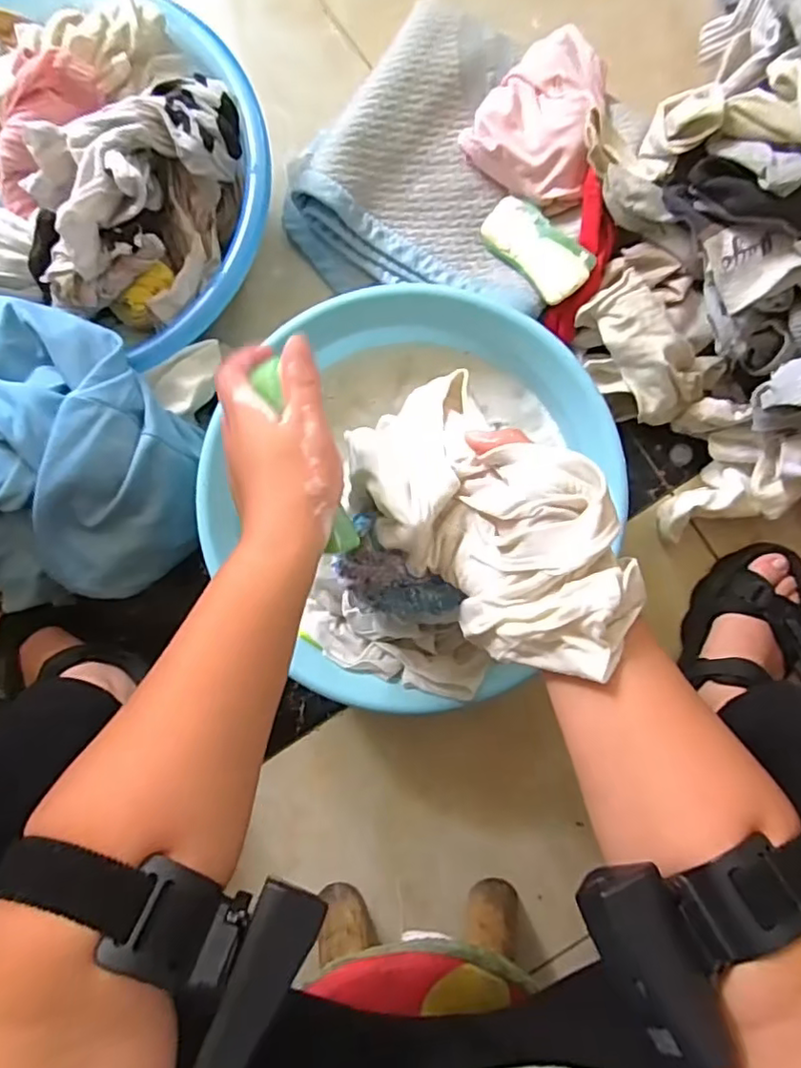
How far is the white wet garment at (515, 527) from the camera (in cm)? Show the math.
Edge pixels: (379, 418), (613, 674)
Actual size: about 19.3 cm
Size in the image = sqrt((613 - 379)^2 + (674 - 418)^2) = 347 px
Focal length: about 600 px
Depth = focal length * actual size / size in the image = 600 * 19.3 / 347 = 33.4 cm
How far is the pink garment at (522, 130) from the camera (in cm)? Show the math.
Edge pixels: (590, 44), (490, 179)
Actual size: about 15.8 cm
Size in the image = sqrt((590 - 490)^2 + (179 - 44)^2) = 168 px
Depth = focal length * actual size / size in the image = 600 * 15.8 / 168 = 56.4 cm
